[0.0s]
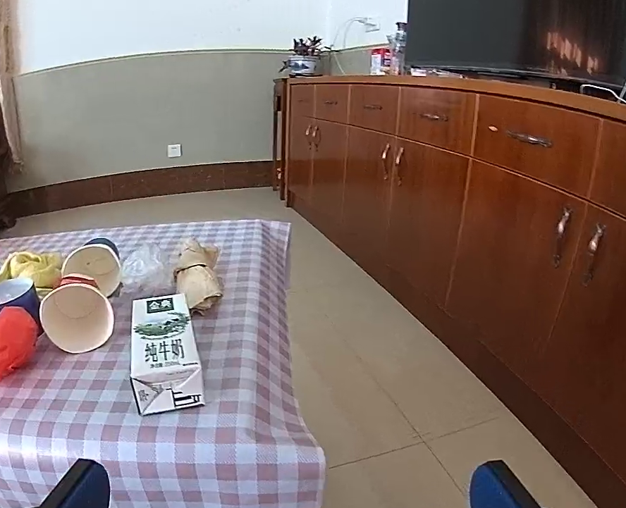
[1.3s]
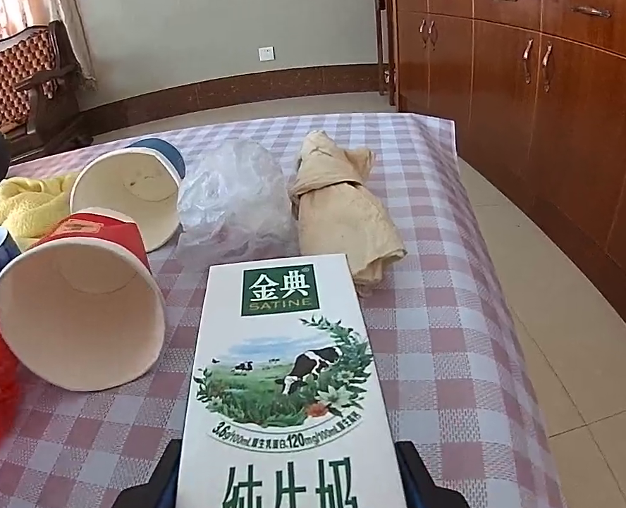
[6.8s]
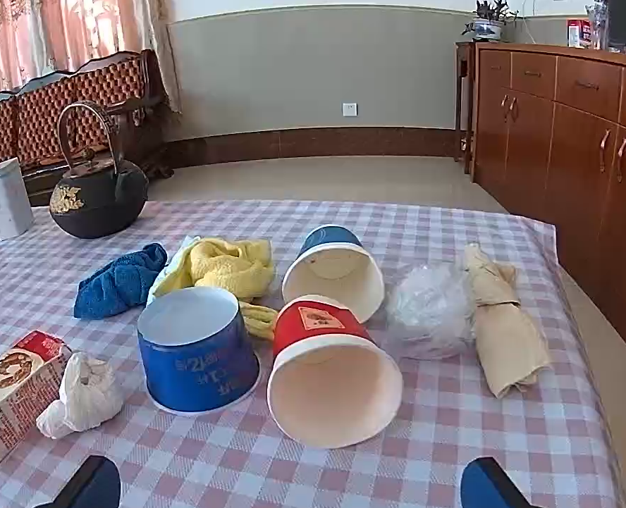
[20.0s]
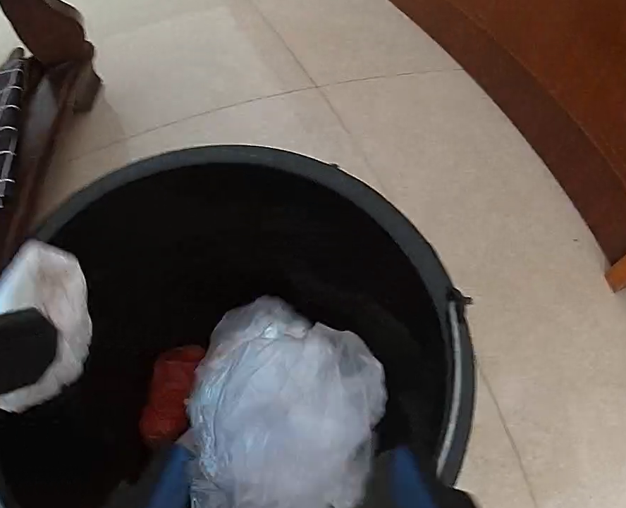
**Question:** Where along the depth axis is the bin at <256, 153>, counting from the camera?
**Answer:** The camera sees the bin at <256, 153> at a depth of 9 inches.

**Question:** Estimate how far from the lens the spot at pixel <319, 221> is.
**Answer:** Relative to the camera, the spot at pixel <319, 221> sits at a depth of 10 inches.

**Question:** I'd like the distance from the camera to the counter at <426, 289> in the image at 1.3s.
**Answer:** Along the camera's viewing axis, the counter at <426, 289> in the image at 1.3s is 8 inches out.

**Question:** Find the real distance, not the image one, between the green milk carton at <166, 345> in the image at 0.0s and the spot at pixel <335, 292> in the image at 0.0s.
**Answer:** Measured in 3D, the distance from the green milk carton at <166, 345> in the image at 0.0s to the spot at pixel <335, 292> in the image at 0.0s is 49 inches.

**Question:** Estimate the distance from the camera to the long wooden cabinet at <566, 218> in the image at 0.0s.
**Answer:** The z-distance from the camera to the long wooden cabinet at <566, 218> in the image at 0.0s is 31 inches.

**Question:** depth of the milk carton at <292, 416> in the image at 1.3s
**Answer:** From the lens, the milk carton at <292, 416> in the image at 1.3s is about 4 inches away.

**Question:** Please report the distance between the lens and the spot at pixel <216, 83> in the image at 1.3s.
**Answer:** The spot at pixel <216, 83> in the image at 1.3s appears at a camera distance of 97 inches.

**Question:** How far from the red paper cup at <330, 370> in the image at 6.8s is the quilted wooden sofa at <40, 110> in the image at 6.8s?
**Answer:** A string stretched from the quilted wooden sofa at <40, 110> in the image at 6.8s to the red paper cup at <330, 370> in the image at 6.8s would measure 118 inches.

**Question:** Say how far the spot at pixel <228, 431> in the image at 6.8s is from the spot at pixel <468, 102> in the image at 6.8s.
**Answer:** Measured in 3D, the distance from the spot at pixel <228, 431> in the image at 6.8s to the spot at pixel <468, 102> in the image at 6.8s is 94 inches.

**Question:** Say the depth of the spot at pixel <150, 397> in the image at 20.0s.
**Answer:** The distance from the camera to the spot at pixel <150, 397> in the image at 20.0s is 14 inches.

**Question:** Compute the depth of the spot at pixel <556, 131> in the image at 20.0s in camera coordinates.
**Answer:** The spot at pixel <556, 131> in the image at 20.0s sits 21 inches from the camera.

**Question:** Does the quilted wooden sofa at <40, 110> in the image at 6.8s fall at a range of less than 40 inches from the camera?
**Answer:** no

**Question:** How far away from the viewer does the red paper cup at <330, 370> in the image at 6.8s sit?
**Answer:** The distance between the lens and the red paper cup at <330, 370> in the image at 6.8s is 9 inches.

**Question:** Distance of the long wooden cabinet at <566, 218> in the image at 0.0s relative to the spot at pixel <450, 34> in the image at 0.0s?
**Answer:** The distance separating the spot at pixel <450, 34> in the image at 0.0s and the long wooden cabinet at <566, 218> in the image at 0.0s is roughly 39 inches.

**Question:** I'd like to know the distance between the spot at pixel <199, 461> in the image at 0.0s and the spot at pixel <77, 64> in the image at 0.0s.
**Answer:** The 3D distance between the spot at pixel <199, 461> in the image at 0.0s and the spot at pixel <77, 64> in the image at 0.0s comes to 112 inches.

